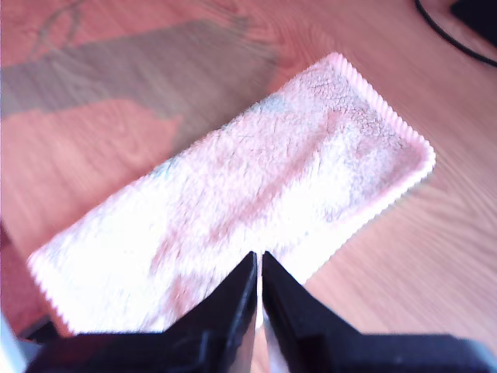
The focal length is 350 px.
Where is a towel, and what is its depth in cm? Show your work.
Location: (256, 187)
Endpoints: (69, 329), (397, 116)
Size in pixels = √((397 - 69)² + (329 - 116)²) = 391 px
True size ≈ 27.8 cm
Depth = focal length × true size / size in pixels = 350 × 27.8 / 391 = 24.9 cm
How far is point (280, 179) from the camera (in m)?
0.267
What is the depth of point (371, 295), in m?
0.242
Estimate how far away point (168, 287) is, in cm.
24.5
